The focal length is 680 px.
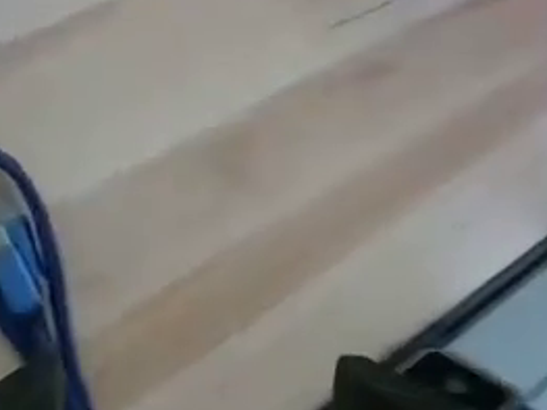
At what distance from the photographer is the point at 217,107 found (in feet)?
0.69

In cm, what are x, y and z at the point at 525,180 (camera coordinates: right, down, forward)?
(11.5, -1.1, 34.5)

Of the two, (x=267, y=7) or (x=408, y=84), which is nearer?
(x=267, y=7)

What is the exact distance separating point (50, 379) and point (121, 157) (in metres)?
0.11

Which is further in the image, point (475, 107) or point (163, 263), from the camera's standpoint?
point (475, 107)

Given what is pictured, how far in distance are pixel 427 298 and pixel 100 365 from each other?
167 mm

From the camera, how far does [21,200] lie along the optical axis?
17.3 cm

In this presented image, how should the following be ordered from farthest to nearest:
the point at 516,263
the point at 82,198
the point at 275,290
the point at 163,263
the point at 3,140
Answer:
the point at 516,263, the point at 275,290, the point at 163,263, the point at 82,198, the point at 3,140

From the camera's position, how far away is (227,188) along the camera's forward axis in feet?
0.73

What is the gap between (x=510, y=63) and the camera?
307 millimetres

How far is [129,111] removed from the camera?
0.19 metres

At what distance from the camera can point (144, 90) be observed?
19.1cm

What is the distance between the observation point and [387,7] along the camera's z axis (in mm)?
248

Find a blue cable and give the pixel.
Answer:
(21, 304)

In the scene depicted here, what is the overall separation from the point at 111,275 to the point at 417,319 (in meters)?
0.17

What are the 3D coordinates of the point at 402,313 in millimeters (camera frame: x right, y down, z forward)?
(55, 48, 310)

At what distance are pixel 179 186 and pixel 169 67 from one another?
0.118 ft

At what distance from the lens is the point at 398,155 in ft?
0.90
